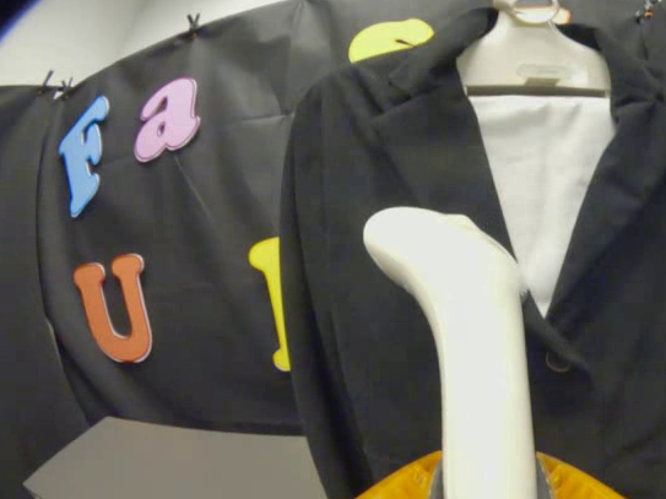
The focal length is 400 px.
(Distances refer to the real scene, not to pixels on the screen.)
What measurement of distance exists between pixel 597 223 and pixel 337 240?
0.585ft

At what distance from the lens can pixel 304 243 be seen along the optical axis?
1.008 ft

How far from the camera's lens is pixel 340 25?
29.34 inches

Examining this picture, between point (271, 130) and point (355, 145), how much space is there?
544 mm

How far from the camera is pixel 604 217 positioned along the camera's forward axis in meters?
0.213

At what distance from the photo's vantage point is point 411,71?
260 mm

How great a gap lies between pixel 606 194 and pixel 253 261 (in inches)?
25.84

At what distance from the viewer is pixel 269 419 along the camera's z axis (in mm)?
805

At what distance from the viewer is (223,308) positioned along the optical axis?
80.0 cm

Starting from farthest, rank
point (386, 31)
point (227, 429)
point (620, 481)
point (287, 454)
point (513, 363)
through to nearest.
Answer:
1. point (227, 429)
2. point (386, 31)
3. point (287, 454)
4. point (620, 481)
5. point (513, 363)

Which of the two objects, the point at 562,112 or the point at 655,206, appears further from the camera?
the point at 562,112

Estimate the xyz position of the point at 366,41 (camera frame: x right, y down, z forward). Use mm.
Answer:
(14, -506, 736)

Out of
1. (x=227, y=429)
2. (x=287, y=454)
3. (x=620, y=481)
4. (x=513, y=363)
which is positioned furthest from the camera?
(x=227, y=429)

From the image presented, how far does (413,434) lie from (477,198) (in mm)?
192

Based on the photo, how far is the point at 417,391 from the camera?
9.78 inches

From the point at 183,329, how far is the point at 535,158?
80.1 cm

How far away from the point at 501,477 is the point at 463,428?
0.069 ft

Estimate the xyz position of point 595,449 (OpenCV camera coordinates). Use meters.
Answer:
(0.178, 0.168, 0.203)

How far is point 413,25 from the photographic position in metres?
0.720

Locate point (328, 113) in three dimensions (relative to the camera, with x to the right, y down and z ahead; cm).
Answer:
(-1.3, -12.1, 29.8)

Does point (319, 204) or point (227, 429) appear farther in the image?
point (227, 429)

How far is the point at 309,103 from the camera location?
1.037 feet

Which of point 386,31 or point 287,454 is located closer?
point 287,454
